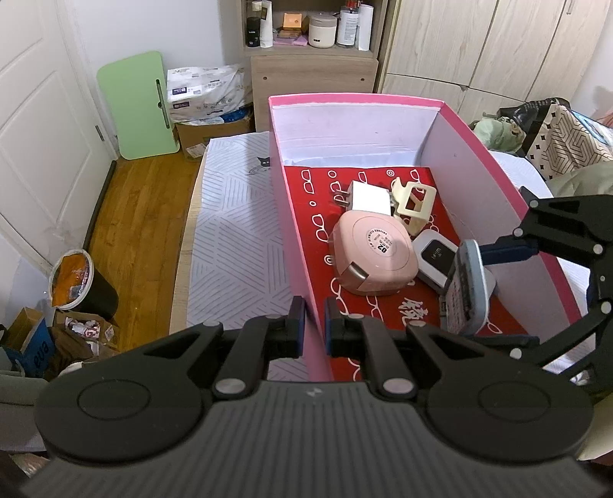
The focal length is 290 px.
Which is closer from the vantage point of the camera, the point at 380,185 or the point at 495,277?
the point at 495,277

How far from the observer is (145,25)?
85.1 centimetres

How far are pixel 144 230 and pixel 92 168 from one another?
18.39 inches

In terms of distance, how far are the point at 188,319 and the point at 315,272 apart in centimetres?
12.9

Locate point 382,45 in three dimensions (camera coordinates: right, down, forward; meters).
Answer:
(0.265, -0.711, 0.854)

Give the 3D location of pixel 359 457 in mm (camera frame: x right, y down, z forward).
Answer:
(9, 39, 41)

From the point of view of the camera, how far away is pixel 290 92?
968mm

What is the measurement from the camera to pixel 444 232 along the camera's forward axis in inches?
12.05

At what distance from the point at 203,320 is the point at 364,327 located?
0.665 feet

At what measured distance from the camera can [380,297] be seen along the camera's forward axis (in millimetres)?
248

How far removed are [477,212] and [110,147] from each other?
65.71 inches

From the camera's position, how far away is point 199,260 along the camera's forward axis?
287 millimetres

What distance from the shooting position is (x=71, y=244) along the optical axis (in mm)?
922

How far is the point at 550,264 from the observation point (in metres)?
0.183

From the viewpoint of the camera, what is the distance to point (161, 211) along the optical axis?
1.168 metres

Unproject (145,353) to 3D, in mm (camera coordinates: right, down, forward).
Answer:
(-47, 31, 69)

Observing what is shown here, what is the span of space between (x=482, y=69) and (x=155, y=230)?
60.32 inches

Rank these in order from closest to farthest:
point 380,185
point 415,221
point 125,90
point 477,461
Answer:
point 477,461, point 415,221, point 380,185, point 125,90

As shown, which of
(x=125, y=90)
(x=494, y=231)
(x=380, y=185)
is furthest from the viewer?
(x=125, y=90)

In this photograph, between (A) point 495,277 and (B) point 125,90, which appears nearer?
(A) point 495,277

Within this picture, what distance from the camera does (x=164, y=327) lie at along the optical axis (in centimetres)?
90.7

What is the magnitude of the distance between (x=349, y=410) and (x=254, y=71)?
105.8cm

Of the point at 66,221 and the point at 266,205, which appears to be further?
the point at 66,221
